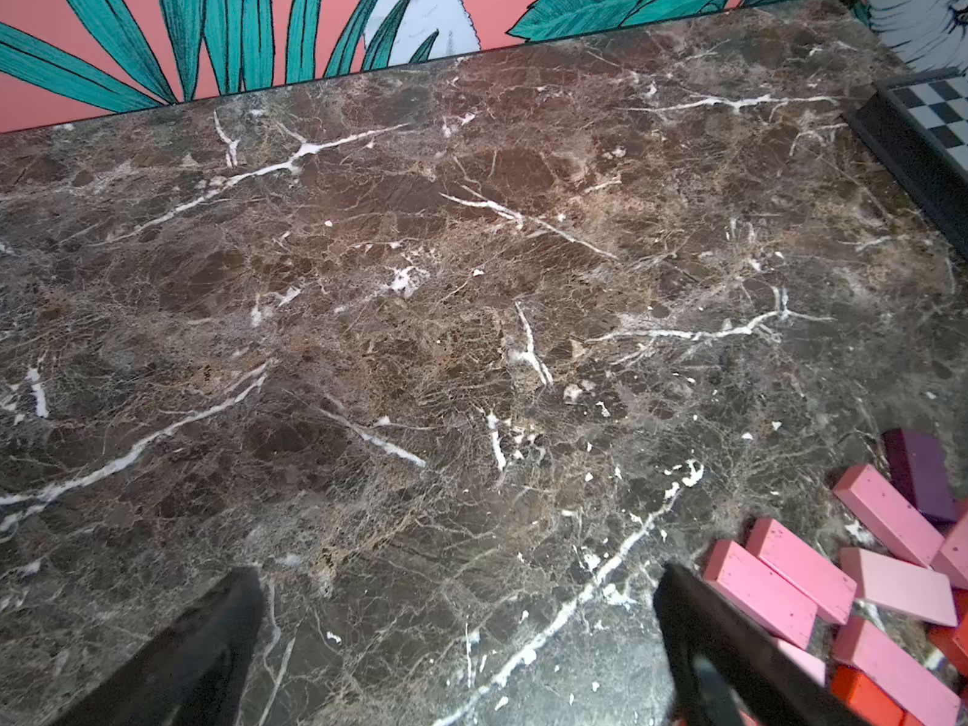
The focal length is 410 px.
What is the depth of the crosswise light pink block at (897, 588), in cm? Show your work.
Actual size: about 3.2 cm
Edges: (891, 609), (906, 562)
Apparent size = sqrt((906 - 891)^2 + (609 - 562)^2) = 49 px
Distance from the camera = focal length * actual size / apparent size = 410 * 3.2 / 49 = 26.8 cm
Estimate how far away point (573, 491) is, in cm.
28.9
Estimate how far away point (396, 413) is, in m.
0.300
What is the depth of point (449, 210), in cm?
37.6
